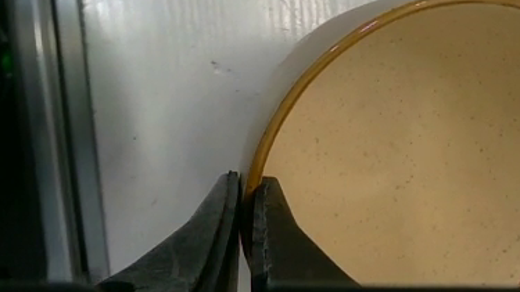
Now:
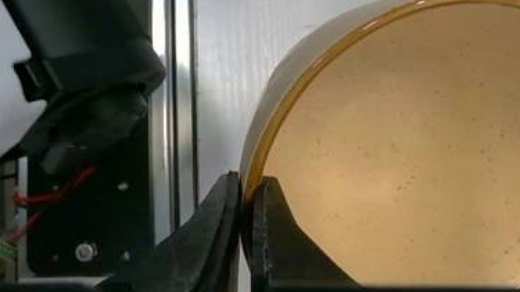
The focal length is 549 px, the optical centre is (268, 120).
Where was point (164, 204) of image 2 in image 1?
[54, 199]
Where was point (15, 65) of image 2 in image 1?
moved
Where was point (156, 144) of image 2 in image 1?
[34, 120]
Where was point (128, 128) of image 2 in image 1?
out of view
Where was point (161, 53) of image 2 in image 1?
out of view
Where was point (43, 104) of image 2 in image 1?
moved
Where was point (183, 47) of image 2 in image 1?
out of view
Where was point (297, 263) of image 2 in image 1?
on the gripper
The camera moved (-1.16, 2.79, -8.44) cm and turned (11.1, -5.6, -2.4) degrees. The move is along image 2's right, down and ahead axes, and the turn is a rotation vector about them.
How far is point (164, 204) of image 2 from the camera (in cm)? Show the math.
Match in image 1: (54, 199)
Lens distortion: small
Corrected for the turn = (54, 199) rotated by (-11.1, 5.6, 2.4) degrees = (100, 299)
Parallax in y = 299 - 204 = 95 px
Pixels from centre = 299 - 120 = 179 px
Depth = (focal length · move down - pixels from centre · move ahead) / parallax = (549 · 2.79 - 179 · (-8.44)) / 95 = (1531.71 - (-1510.76)) / 95 = 3042.47 / 95 = 32.0 cm
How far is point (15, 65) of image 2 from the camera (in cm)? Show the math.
Match in image 1: it moved, so can't triangulate
Depth ≈ 16.6 cm
